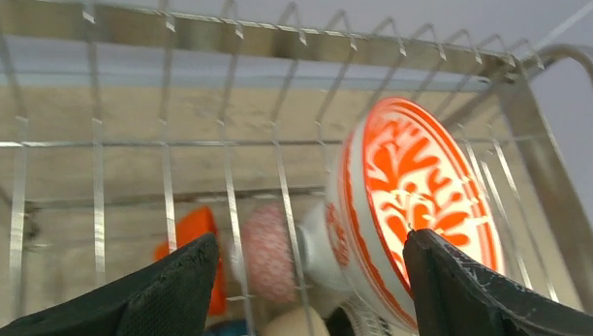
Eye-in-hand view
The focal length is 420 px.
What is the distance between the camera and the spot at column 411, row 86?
about 30.5 inches
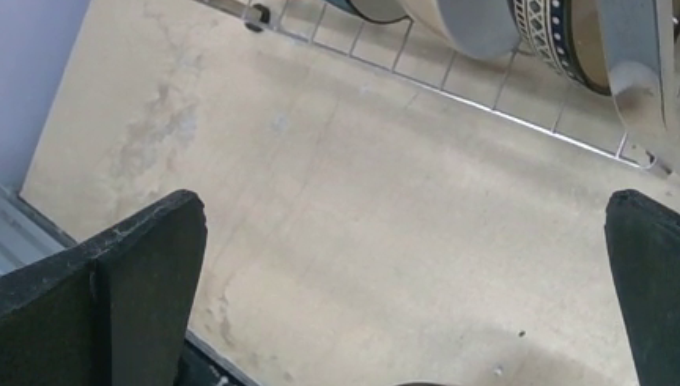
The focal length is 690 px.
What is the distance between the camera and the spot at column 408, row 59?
about 18.4 inches
